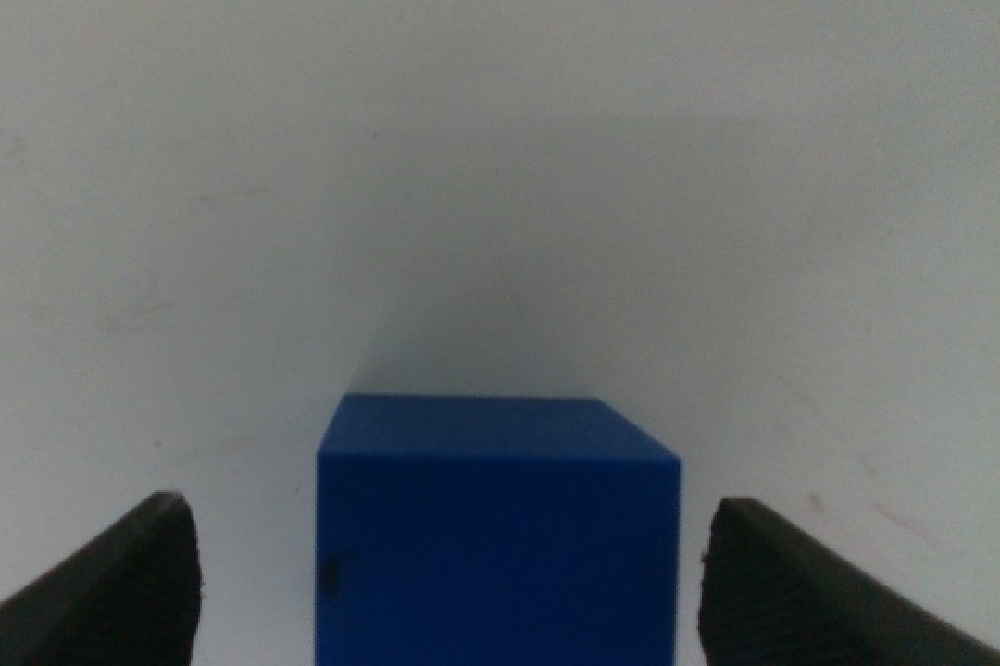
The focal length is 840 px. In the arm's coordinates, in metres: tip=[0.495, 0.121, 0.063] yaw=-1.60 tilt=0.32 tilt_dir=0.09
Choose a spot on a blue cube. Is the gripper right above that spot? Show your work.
Blue cube: at (499, 528)
Where the gripper would land: (454, 554)
Error right in the image ≈ 0.006 m
Error up in the image ≈ 0.005 m
Image right, in the arm's axes = (cos(yaw), sin(yaw)) = (cos(-1.60), sin(-1.60)) = (-0.029, -1.000)
Image up, in the arm's axes = (-sin(yaw), cos(yaw)) = (1.000, -0.029)
Move = error right × image right + error up × image up = 0.006 × (-0.029, -1.000) + 0.005 × (1.000, -0.029) = (0.005, -0.006) m
Goal = tip + move = (0.495, 0.121) + (0.005, -0.006) = (0.500, 0.115) m
Length of the move = √(0.005² + (-0.006)²) = 0.008 m
Lined up (within 0.02 m)? 0.008 < 0.02, so yes
